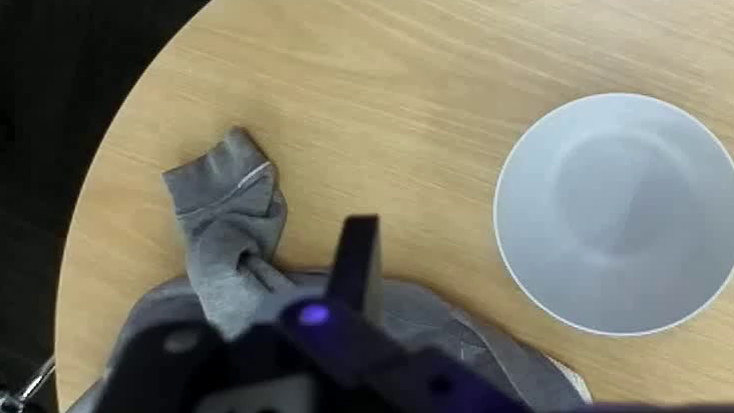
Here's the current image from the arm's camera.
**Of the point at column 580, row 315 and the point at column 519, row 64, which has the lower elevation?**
the point at column 519, row 64

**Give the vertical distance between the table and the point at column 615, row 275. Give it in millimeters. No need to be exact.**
22 mm

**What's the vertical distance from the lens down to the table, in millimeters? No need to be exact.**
570 mm

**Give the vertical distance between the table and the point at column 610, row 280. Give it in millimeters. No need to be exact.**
26 mm

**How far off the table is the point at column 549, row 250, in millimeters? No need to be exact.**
21 mm

